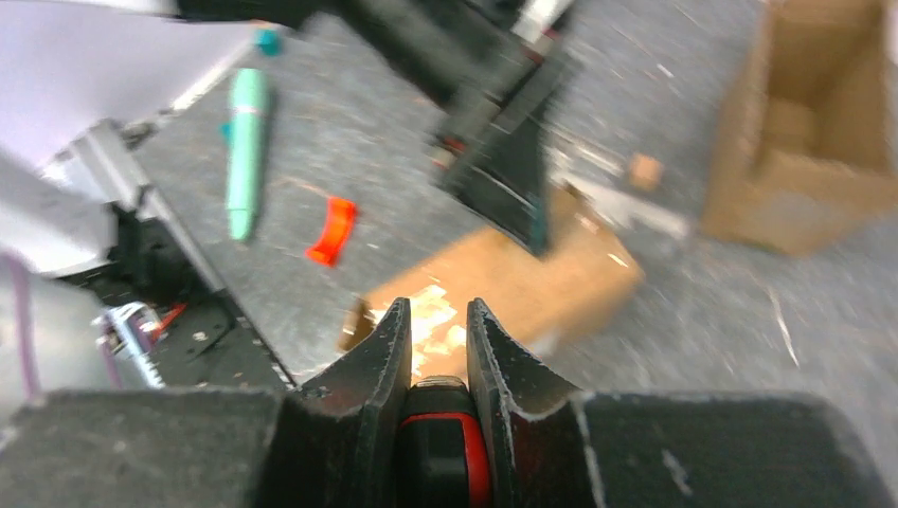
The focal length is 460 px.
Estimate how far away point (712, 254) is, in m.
0.460
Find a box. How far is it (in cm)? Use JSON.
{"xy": [803, 184], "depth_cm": 32.7}
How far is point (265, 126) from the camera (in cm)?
60.5
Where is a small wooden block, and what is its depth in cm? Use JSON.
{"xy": [646, 168], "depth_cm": 47.5}
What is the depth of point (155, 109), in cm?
69.8
